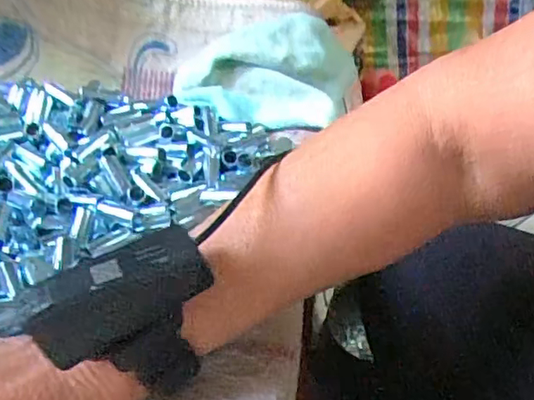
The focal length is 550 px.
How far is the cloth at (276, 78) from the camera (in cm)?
58.5
